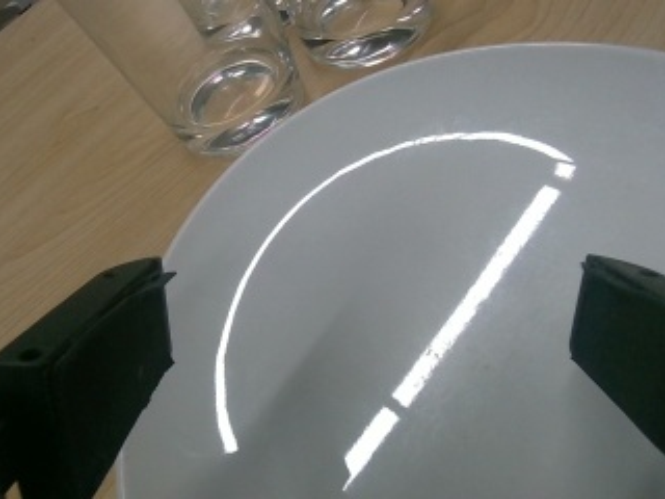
farther object (the point at (171, 109) | the point at (362, 350))	The point at (171, 109)
sensor-to-point at (213, 443) distance	123 millimetres
measured depth of the point at (645, 339)	75 millimetres
the point at (289, 165) z distance from camera	160 millimetres
farther from lens, the point at (476, 456) or the point at (221, 252)	The point at (221, 252)
